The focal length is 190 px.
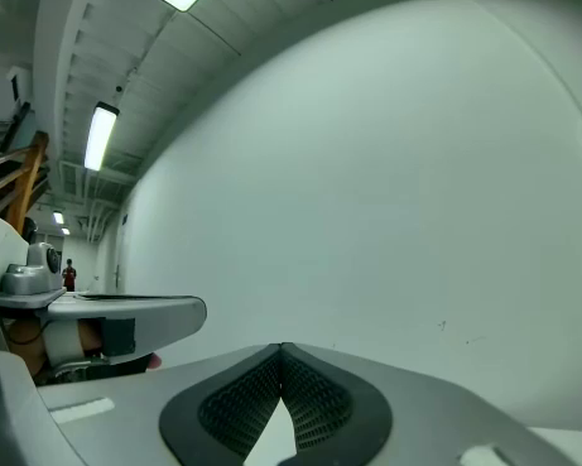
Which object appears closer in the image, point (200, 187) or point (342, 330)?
point (342, 330)

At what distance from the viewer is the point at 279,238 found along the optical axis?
1.931ft

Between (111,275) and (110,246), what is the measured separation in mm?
844

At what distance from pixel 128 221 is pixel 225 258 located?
8.174 ft

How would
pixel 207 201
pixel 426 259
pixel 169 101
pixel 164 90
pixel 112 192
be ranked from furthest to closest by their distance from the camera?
1. pixel 112 192
2. pixel 169 101
3. pixel 164 90
4. pixel 207 201
5. pixel 426 259

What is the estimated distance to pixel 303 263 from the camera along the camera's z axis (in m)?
0.525

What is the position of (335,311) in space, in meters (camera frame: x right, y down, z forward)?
(0.112, 0.194, 0.446)

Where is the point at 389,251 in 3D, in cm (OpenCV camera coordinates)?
(22.4, 4.0, 40.9)

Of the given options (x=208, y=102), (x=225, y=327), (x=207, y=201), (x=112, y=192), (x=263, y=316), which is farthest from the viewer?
(x=112, y=192)

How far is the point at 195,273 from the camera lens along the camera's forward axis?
83.5 cm

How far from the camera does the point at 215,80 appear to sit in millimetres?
1310

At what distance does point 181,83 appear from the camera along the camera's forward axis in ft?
4.552

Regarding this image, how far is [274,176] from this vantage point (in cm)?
65.9

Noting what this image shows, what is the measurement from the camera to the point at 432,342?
313 millimetres

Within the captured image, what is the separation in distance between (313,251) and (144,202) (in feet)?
6.682

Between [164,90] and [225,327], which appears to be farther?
[164,90]

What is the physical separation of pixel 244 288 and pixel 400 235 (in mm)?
507

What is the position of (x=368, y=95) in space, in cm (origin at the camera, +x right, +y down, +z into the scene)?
(24.2, -43.3, 51.8)

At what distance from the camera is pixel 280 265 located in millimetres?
565

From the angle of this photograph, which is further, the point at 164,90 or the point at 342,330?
the point at 164,90

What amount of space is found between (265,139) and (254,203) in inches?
10.88

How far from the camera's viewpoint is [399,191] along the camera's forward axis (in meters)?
0.423

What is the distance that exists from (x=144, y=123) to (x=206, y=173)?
5.952ft
